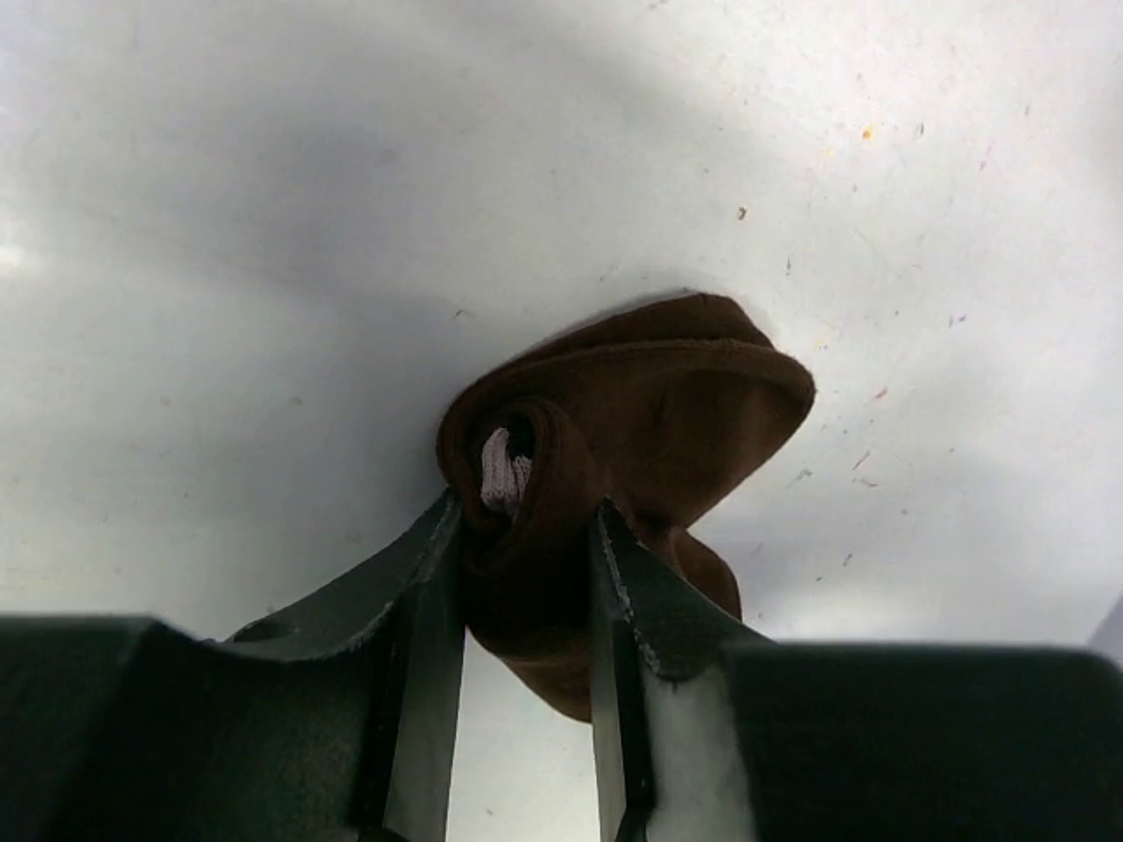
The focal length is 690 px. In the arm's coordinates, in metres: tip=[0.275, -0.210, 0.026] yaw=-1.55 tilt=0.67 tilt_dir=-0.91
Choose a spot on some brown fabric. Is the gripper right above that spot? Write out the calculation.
Brown fabric: at (657, 404)
Going straight down, the gripper lands at: (531, 507)
Gap right in the picture: about 0.035 m
Gap up in the picture: about 0.014 m
Picture right, in the arm's axes = (cos(yaw), sin(yaw)) = (cos(-1.55), sin(-1.55)) = (0.021, -1.000)
Picture up, in the arm's axes = (-sin(yaw), cos(yaw)) = (1.000, 0.021)
Move = gap right * picture right + gap up * picture up = 0.035 * (0.021, -1.000) + 0.014 * (1.000, 0.021) = (0.015, -0.035) m
Goal = tip + move = (0.275, -0.210) + (0.015, -0.035) = (0.290, -0.245) m
Length of the move = sqrt(0.015^2 + (-0.035)^2) = 0.038 m
Lined up (within 0.02 m)? 0.038 >= 0.02, so no
